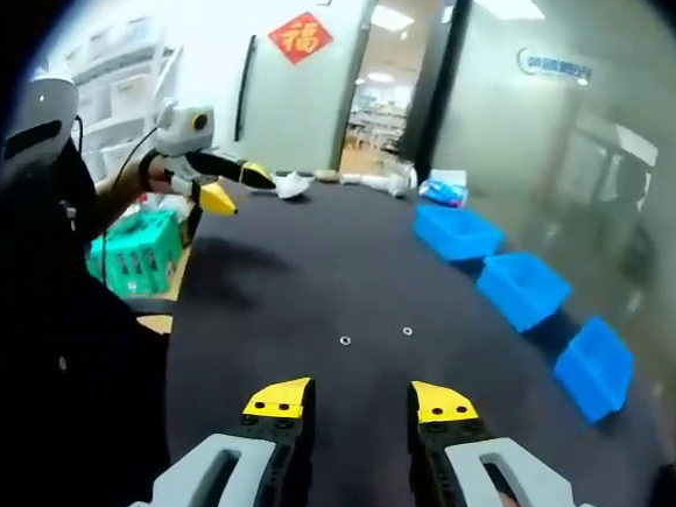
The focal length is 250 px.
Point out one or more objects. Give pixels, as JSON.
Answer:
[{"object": "red diamond sign", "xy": [301, 36]}, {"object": "green crate", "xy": [141, 250]}]

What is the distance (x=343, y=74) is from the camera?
4.511 ft

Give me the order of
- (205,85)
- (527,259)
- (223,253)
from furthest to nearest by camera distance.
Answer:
1. (205,85)
2. (527,259)
3. (223,253)

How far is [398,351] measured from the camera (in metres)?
0.22

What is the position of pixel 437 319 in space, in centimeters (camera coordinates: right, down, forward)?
(11.7, 7.8, 26.7)

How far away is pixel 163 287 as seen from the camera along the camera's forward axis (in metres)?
1.18

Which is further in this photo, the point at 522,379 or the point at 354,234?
the point at 354,234

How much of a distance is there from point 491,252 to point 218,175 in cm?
50.0

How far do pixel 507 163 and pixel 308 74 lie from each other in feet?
4.67

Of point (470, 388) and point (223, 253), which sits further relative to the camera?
point (223, 253)

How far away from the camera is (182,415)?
13.3 cm

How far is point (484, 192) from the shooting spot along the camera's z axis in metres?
0.62

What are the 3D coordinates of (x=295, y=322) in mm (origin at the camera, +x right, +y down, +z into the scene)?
(-44, 68, 239)

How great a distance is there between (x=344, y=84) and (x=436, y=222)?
1.52 meters

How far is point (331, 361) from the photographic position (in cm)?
20.5

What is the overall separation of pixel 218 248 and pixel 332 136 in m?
1.56

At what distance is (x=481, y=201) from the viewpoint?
0.64m

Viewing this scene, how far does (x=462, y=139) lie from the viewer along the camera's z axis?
677mm
